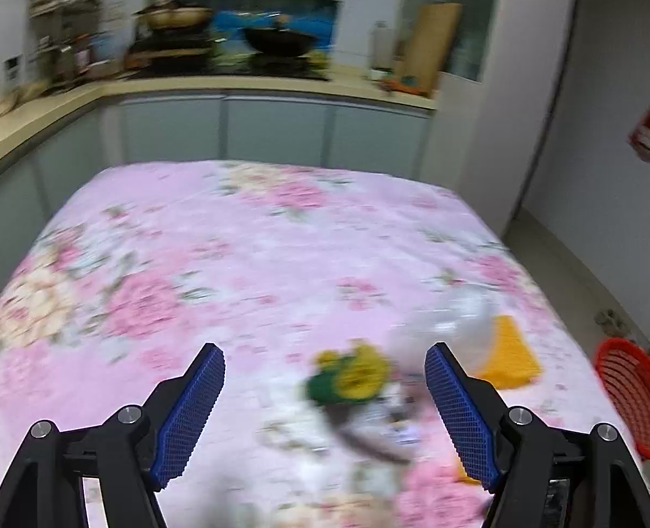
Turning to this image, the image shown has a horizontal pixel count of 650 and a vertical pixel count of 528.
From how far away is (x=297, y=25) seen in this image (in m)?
1.260

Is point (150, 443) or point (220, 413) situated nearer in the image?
point (150, 443)

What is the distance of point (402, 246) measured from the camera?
40.4 cm

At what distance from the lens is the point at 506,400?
0.241 metres

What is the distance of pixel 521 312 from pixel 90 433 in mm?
391

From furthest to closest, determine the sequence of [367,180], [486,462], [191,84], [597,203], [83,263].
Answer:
[597,203]
[191,84]
[367,180]
[83,263]
[486,462]

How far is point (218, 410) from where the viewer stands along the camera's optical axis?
210mm

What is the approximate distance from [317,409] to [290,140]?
1015 millimetres

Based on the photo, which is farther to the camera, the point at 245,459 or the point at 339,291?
the point at 339,291

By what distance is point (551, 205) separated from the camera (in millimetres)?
1981

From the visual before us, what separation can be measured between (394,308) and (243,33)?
120.8 centimetres

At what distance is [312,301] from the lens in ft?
1.024

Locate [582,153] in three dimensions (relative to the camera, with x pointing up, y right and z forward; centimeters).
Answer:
(73.5, 171.6, 163.5)

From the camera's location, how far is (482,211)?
43.64 inches

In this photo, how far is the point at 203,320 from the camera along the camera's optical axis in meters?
0.272

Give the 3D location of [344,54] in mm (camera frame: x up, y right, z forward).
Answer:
(1020, 98, 1391)

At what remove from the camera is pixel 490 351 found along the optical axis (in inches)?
8.00

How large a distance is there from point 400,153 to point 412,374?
1.116 metres

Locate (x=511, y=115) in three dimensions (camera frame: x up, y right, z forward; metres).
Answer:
(0.480, 0.605, 0.882)

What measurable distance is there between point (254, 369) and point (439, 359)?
177mm

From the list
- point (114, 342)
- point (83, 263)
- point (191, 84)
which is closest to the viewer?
point (114, 342)

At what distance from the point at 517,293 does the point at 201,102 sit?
3.351 ft

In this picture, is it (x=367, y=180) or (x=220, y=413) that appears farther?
(x=367, y=180)
